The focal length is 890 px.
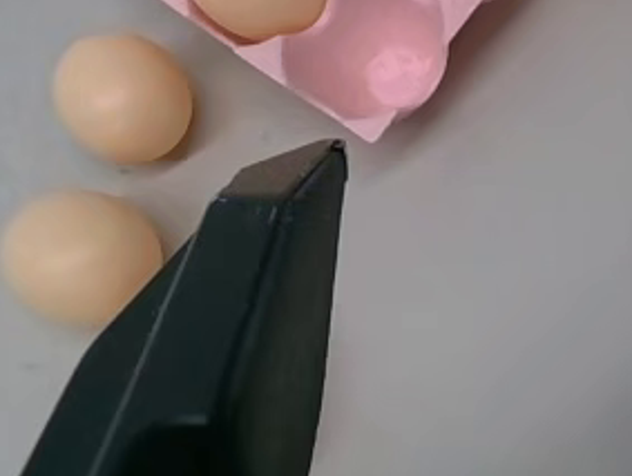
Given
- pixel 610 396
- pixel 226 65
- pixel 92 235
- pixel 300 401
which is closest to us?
pixel 300 401

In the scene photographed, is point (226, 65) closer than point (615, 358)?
No

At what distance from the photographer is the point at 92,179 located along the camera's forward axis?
311mm

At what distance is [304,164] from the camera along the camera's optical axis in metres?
0.09

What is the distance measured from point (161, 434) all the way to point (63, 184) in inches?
10.27

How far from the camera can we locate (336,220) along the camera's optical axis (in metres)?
0.10

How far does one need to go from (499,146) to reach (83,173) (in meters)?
0.14

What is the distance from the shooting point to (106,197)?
27.6 cm

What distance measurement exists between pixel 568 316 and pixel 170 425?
0.19 meters

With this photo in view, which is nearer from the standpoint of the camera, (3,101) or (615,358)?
(615,358)

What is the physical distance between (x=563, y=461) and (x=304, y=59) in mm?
137

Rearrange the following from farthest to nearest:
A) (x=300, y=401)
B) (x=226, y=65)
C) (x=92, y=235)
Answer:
(x=226, y=65) > (x=92, y=235) > (x=300, y=401)

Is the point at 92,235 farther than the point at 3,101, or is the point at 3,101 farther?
the point at 3,101

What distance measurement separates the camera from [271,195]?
81 mm

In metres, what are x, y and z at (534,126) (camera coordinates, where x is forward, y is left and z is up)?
(0.257, -0.065, 0.033)

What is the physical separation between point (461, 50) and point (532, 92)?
2.9 cm

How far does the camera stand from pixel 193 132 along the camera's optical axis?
30.3cm

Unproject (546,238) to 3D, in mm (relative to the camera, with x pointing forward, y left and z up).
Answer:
(245, -65, 0)

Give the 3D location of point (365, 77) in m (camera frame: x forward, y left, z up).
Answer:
(0.279, -0.016, 0.051)

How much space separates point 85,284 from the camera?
0.26 metres

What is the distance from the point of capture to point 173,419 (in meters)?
0.07

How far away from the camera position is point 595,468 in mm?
223

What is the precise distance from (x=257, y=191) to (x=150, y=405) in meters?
0.02
